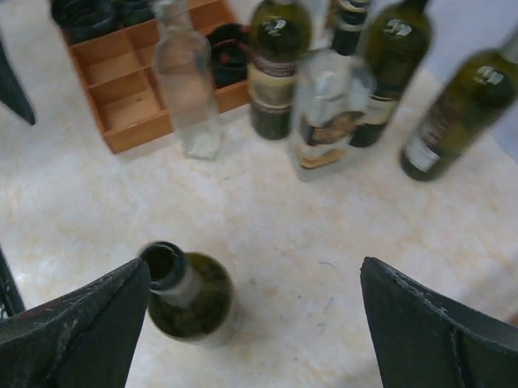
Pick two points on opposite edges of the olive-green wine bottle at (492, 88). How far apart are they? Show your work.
Physical size: about 6.5 cm
Opposite edges: (463, 62), (510, 104)
Apparent size = sqrt((510 - 463)^2 + (104 - 62)^2) = 63 px
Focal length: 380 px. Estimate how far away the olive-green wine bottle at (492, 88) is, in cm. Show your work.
Distance = focal length * physical size / apparent size = 380 * 6.5 / 63 = 39.2 cm
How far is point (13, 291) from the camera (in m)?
0.49
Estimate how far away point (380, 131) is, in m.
0.54
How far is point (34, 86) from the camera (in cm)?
60.2
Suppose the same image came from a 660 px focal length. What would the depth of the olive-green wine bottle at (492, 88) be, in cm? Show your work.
Distance = focal length * physical size / apparent size = 660 * 6.5 / 63 = 68.1 cm
